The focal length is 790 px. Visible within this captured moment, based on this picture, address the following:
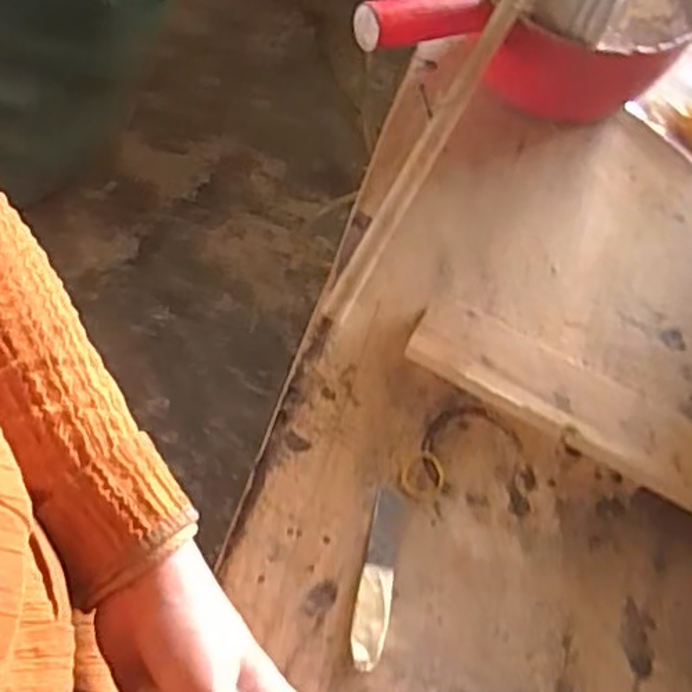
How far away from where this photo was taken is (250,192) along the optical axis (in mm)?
1586

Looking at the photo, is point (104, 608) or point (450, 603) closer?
point (104, 608)

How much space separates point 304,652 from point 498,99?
45.4cm

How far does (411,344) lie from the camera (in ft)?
1.786

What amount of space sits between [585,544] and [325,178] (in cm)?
122.2

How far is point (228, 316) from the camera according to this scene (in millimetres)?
1466

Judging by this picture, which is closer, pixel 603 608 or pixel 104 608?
pixel 104 608

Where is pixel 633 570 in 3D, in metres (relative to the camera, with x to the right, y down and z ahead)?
(0.181, 0.142, 0.516)

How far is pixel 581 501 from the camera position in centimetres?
53.2

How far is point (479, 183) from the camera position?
62.8 centimetres

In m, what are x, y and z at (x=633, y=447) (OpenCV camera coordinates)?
(0.186, 0.065, 0.527)

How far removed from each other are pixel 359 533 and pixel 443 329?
5.86 inches

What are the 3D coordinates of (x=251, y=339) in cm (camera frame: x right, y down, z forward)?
(-17.7, -1.5, 144.8)

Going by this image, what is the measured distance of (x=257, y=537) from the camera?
49.7cm

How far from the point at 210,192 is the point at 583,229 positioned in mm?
1075

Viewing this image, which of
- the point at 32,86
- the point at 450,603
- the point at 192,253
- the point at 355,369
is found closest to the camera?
the point at 450,603

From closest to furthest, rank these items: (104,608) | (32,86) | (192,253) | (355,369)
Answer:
(104,608)
(355,369)
(32,86)
(192,253)

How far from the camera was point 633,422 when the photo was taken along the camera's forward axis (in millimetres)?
529

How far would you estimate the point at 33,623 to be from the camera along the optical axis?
0.306 metres

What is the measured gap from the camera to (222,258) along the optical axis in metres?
1.507

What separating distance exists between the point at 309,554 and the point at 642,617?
0.209 meters

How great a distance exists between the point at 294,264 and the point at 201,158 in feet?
1.141
